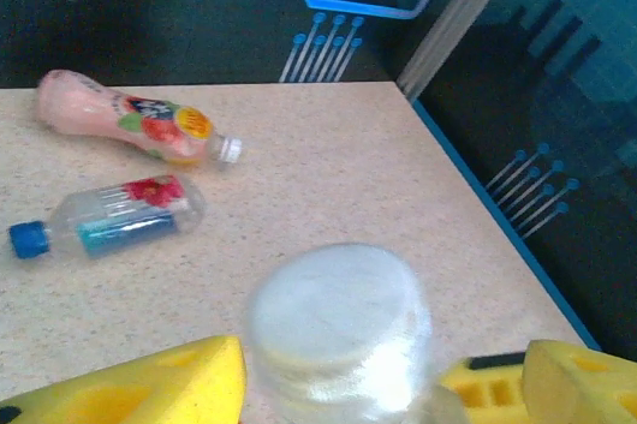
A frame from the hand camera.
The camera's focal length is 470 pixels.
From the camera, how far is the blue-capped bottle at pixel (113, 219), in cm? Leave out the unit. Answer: 42.5
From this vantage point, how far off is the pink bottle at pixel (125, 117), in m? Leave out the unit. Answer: 0.495
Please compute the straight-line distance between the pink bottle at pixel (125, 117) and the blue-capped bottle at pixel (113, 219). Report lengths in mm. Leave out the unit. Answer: 129
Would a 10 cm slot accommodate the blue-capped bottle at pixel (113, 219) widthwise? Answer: Yes.
